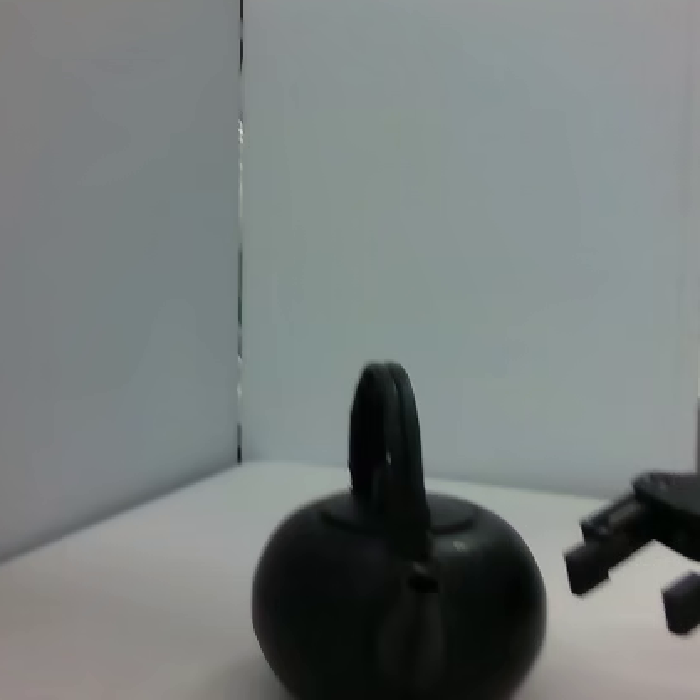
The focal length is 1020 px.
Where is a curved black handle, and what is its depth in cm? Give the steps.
Position in the image: (383, 438)
Opposite edges: (374, 365), (396, 553)
Apparent size = sqrt((396 - 374)^2 + (553 - 365)^2) = 189 px
True size: about 8.4 cm
Depth = focal length * true size / apparent size = 1020 * 8.4 / 189 = 45.3 cm
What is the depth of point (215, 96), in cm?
91.8
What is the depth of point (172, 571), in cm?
66.0
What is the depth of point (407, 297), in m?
0.91
